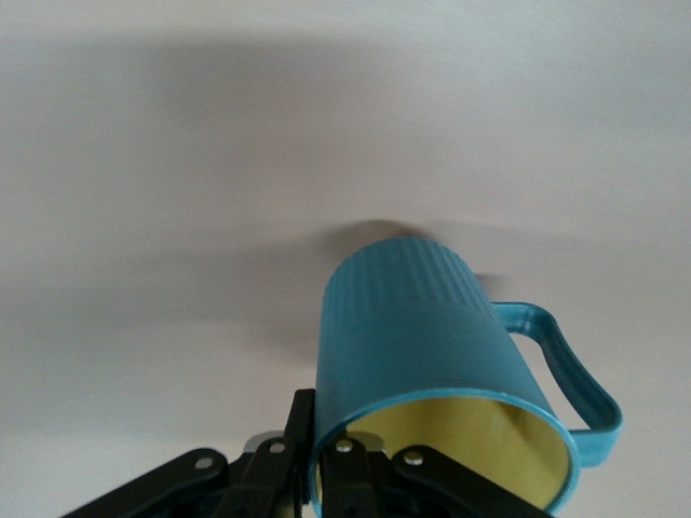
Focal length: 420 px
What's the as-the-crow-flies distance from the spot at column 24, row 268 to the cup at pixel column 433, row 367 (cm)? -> 22.2 centimeters.
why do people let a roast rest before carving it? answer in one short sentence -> resting helps the meat hold on to its juices when you cut it.
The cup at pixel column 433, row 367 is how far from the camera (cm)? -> 12.2 centimeters.
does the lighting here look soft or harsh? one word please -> soft
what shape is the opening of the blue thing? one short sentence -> the opening is round.
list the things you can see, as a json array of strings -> ["blue mug with yellow inside", "black gripper fingers", "pale plain surface"]
